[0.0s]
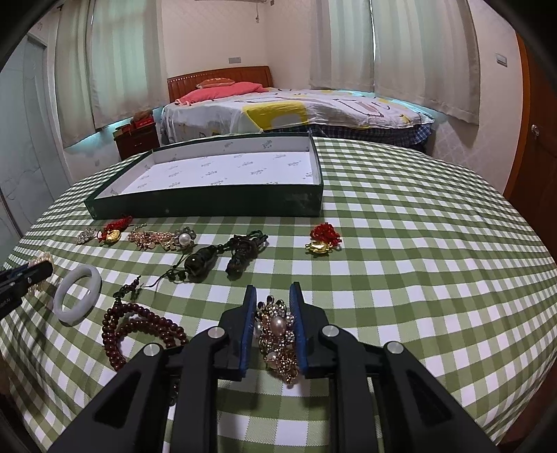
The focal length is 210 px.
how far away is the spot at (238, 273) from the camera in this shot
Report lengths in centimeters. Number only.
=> 15.8
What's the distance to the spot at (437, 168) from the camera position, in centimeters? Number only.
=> 32.2
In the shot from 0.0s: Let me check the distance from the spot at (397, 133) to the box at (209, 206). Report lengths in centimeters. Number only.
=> 115.6
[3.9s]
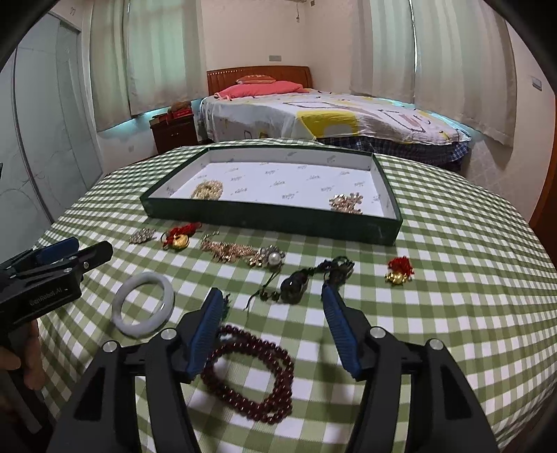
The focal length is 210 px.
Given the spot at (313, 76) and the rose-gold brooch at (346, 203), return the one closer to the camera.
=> rose-gold brooch at (346, 203)
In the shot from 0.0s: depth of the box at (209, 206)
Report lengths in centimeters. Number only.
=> 21.0
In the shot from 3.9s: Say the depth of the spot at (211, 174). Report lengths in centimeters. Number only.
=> 37.2
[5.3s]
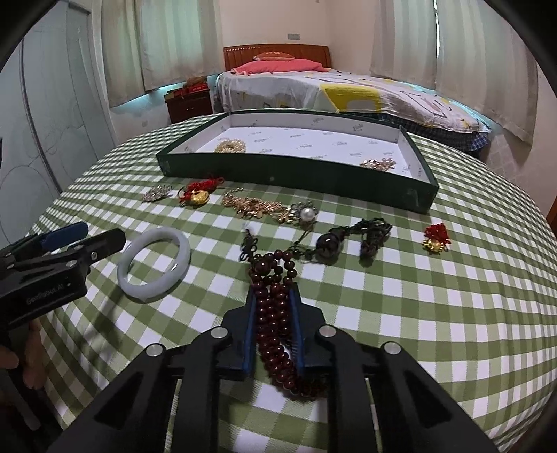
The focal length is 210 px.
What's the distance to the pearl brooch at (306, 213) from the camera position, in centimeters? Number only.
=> 16.6
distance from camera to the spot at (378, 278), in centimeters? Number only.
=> 13.3
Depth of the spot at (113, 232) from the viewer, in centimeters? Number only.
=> 13.0
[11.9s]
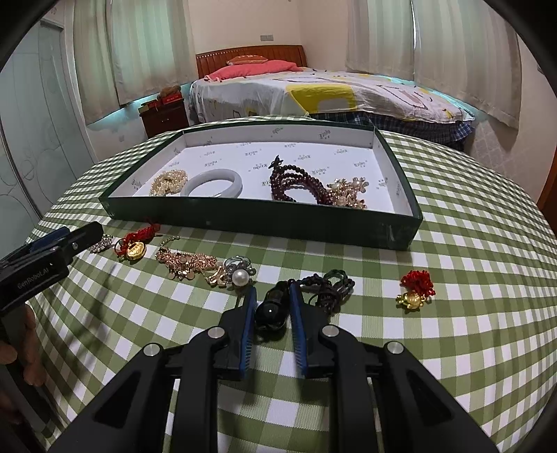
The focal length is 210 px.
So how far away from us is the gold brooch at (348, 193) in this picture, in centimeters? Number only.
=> 17.9
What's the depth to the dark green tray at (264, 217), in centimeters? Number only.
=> 15.7
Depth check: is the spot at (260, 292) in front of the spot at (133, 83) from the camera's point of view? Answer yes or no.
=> Yes
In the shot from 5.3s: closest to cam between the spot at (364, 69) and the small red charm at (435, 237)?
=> small red charm at (435, 237)
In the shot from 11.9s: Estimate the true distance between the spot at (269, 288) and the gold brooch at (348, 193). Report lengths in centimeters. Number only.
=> 10.8
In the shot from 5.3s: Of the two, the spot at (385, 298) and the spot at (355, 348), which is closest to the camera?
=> spot at (355, 348)
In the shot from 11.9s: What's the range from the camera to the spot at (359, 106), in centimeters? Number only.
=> 50.5
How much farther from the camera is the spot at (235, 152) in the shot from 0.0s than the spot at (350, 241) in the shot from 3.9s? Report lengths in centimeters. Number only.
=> 15.5
